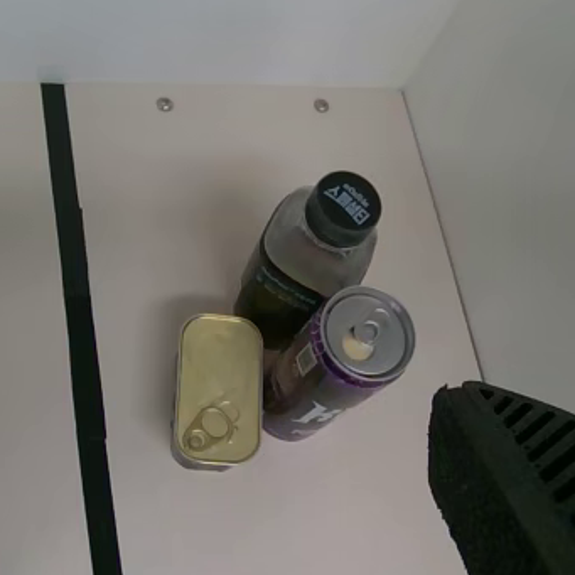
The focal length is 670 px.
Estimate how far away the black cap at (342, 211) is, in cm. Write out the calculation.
Real span ≈ 4.1 cm
Edge pixels: (327, 241), (360, 176)
Span in the image = √((360 − 327)² + (241 − 176)²) = 73 px
Depth = focal length × real span / span in the image = 670 × 4.1 / 73 = 37.6 cm
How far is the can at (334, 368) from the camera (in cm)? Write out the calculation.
Real span ≈ 5.3 cm
Edge pixels: (305, 324), (358, 403)
Span in the image = √((358 − 305)² + (403 − 324)²) = 95 px
Depth = focal length × real span / span in the image = 670 × 5.3 / 95 = 37.4 cm
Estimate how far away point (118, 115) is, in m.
0.537
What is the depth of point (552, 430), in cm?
9.0
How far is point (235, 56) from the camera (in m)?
0.542
